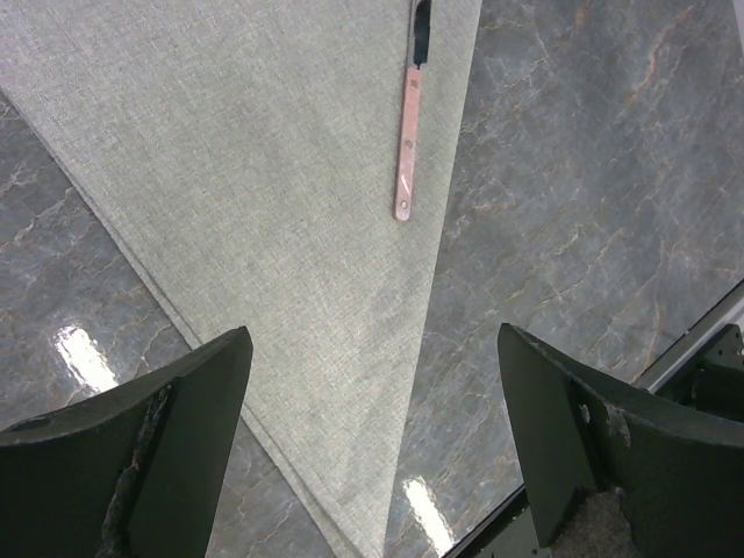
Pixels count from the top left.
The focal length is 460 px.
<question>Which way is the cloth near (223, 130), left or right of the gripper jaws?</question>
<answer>left</answer>
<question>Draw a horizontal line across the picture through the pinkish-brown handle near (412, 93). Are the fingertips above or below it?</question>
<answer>below</answer>
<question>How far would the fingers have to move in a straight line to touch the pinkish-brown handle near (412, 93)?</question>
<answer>about 25.5 cm</answer>
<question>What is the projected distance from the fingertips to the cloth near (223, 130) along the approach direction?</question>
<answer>about 18.0 cm</answer>
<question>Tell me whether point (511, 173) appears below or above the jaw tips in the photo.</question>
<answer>above</answer>
